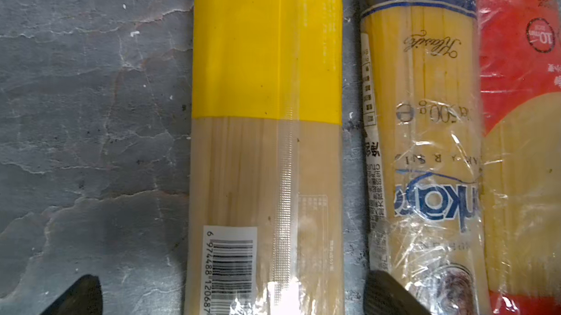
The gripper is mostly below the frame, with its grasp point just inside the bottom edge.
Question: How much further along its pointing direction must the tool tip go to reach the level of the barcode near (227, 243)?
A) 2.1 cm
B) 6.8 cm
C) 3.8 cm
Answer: C

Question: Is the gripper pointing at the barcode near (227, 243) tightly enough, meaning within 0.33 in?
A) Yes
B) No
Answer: B

